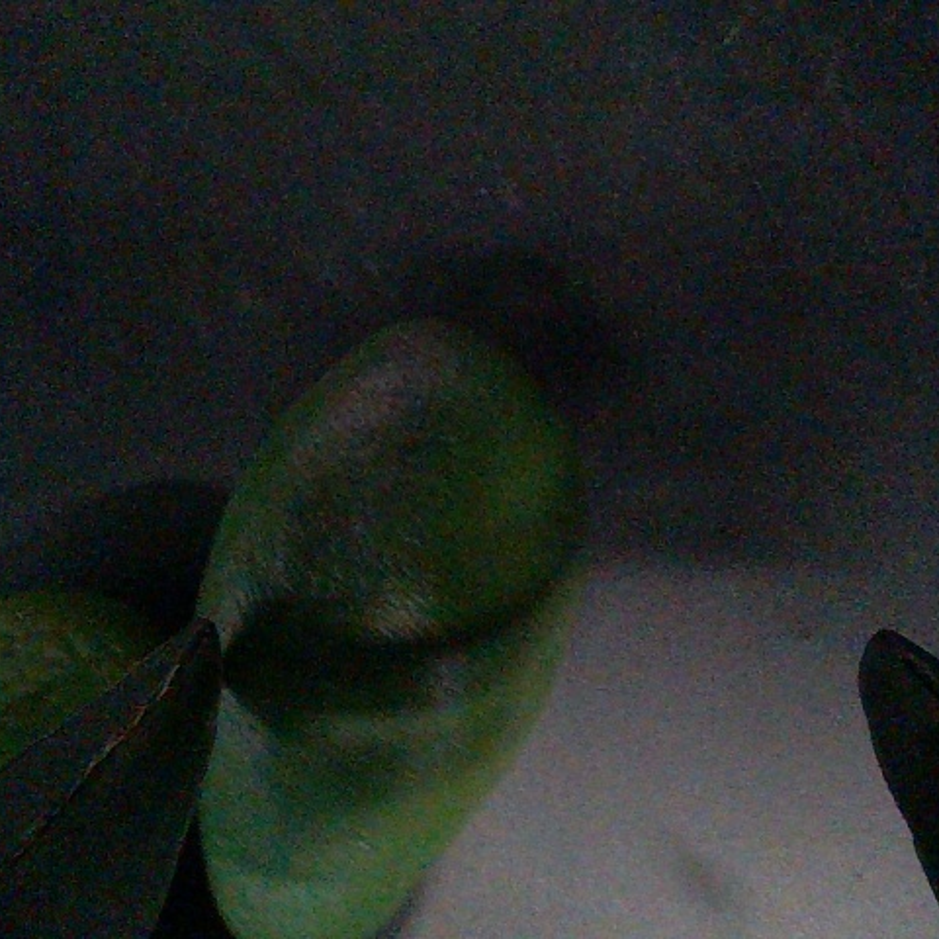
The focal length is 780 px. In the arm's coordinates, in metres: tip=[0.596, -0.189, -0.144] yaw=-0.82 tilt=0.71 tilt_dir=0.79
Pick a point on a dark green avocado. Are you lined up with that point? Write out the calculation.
Dark green avocado: pixel (380, 626)
Where the gripper would land if lowered straight down: (534, 652)
Gap right in the picture ≈ -0.021 m
Gap up in the picture ≈ 0.003 m
Picture right, in the arm's axes = (cos(yaw), sin(yaw)) = (cos(-0.82), sin(-0.82)) = (0.682, -0.731)
Picture up, in the arm's axes = (-sin(yaw), cos(yaw)) = (0.731, 0.682)
Move = gap right × picture right + gap up × picture up = -0.021 × (0.682, -0.731) + 0.003 × (0.731, 0.682) = (-0.012, 0.017) m
New position = tip + move = (0.596, -0.189) + (-0.012, 0.017) = (0.584, -0.172) m
Length of the move = √((-0.012)² + 0.017²) = 0.021 m
Lined up (within 0.02 m)? 0.021 ≥ 0.02, so no
